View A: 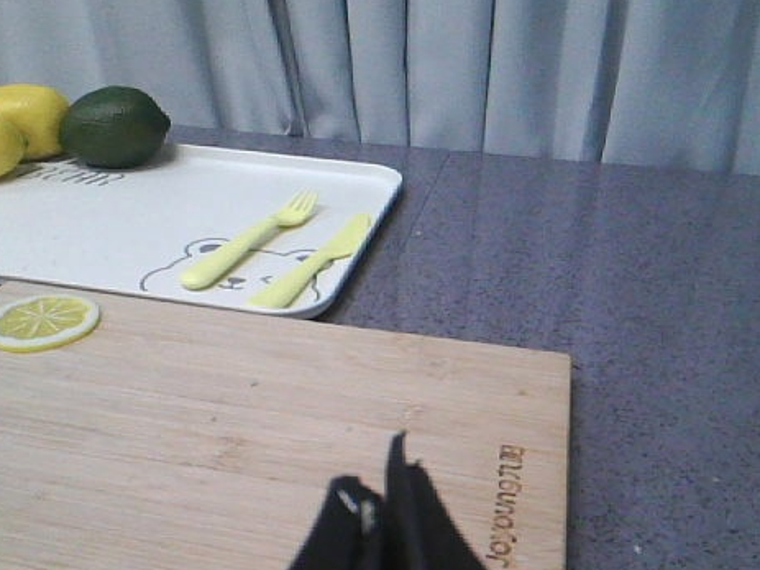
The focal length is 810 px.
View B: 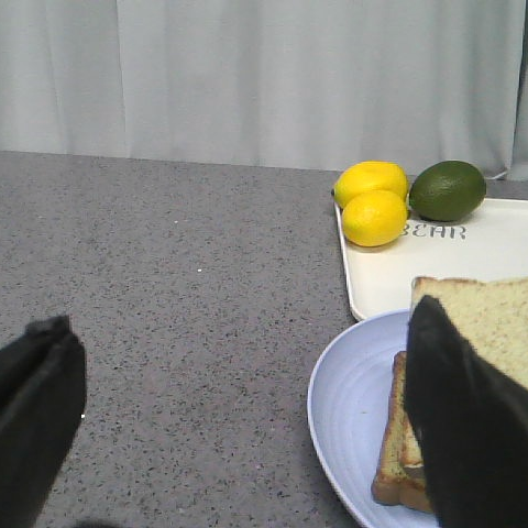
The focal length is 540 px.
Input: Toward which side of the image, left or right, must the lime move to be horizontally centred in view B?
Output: left
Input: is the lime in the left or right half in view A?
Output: left
